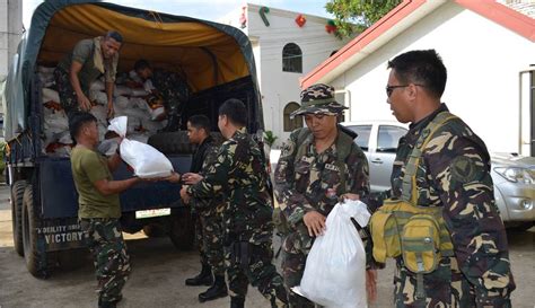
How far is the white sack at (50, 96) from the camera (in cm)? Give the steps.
Edge pixels: (42, 97), (59, 97)
Physical size ~ 17.7 cm
Size in pixels = 59 - 42 = 17 px
Focal length ~ 480 px
Depth = focal length * physical size / size in pixels = 480 * 17.7 / 17 = 499.8 cm
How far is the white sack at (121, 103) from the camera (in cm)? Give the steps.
Edge pixels: (113, 104), (130, 104)
Physical size ~ 19.2 cm
Size in pixels = 130 - 113 = 17 px
Depth = focal length * physical size / size in pixels = 480 * 19.2 / 17 = 542.1 cm
